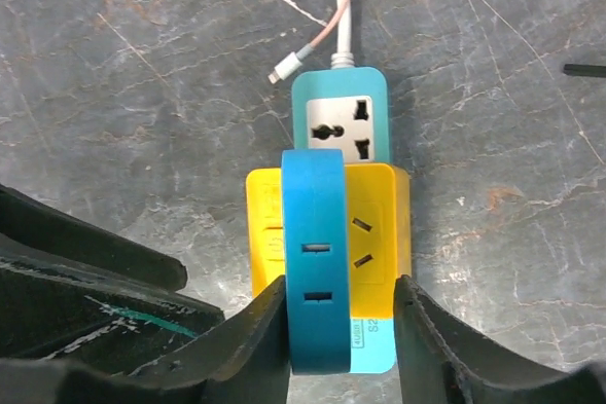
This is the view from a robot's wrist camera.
Q1. With respect to the picture, does the teal power strip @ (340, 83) head down or up to reach the blue cube adapter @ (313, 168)?
A1. down

Q2. If the teal power strip is the reference, is the blue cube adapter farther from the camera or closer?
A2. closer

